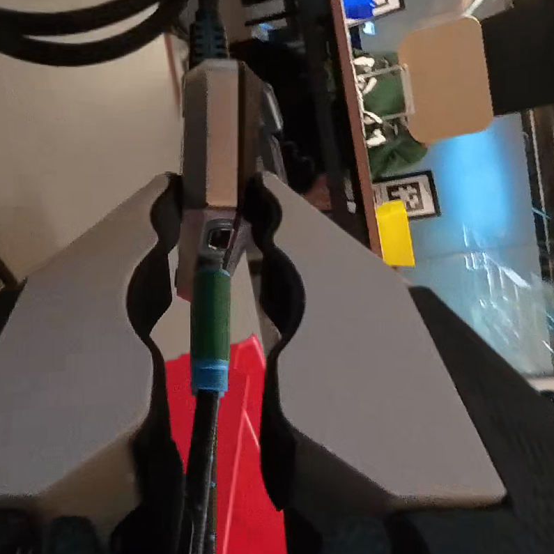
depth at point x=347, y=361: 8.4cm
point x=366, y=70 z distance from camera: 218.4cm
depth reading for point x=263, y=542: 44.8cm
